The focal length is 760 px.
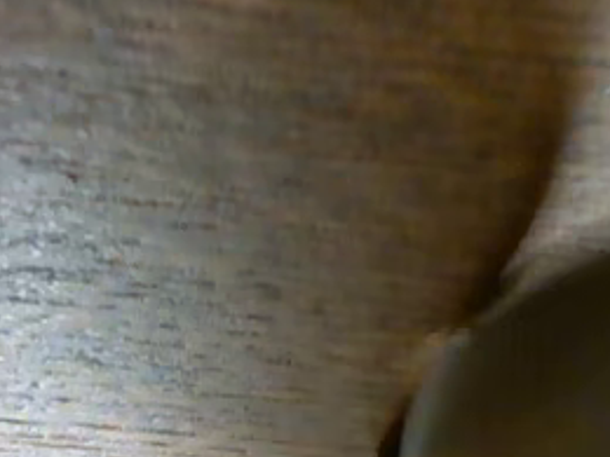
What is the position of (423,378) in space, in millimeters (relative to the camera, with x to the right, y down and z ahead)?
(13, 17, 84)

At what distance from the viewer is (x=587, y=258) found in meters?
0.07

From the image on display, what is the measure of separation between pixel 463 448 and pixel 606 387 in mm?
17

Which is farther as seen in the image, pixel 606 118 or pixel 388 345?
pixel 388 345

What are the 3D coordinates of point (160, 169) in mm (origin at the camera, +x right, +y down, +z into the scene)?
(-12, -5, 70)

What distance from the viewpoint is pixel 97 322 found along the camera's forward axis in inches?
3.31

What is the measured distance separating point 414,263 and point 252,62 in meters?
0.03

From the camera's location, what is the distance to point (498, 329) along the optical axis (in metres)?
0.08

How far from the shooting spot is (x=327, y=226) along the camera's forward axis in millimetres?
72

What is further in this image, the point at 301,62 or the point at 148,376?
the point at 148,376

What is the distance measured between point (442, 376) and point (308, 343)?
0.01 m

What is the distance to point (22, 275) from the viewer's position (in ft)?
0.27

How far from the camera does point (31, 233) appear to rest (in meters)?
0.08

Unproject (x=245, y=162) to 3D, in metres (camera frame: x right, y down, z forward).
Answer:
(-0.005, -0.006, 0.068)

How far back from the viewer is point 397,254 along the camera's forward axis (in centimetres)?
7.3

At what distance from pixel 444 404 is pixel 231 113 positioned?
3.9 cm

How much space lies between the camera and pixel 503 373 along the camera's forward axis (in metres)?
0.08

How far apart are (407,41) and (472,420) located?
0.138 ft

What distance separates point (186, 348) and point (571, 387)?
1.62 inches

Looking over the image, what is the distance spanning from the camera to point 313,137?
0.216 ft
